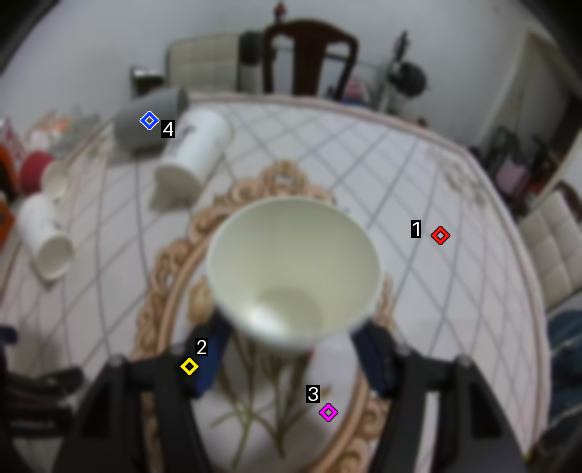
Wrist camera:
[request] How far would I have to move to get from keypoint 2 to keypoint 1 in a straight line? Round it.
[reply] Best guess: 0.28 metres.
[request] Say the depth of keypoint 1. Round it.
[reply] I'd estimate 0.23 metres.
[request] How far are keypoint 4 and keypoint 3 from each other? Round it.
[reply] Somewhere around 0.36 metres.
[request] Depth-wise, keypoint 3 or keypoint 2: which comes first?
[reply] Keypoint 2 is the nearer one.
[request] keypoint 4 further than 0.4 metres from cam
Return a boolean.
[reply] false
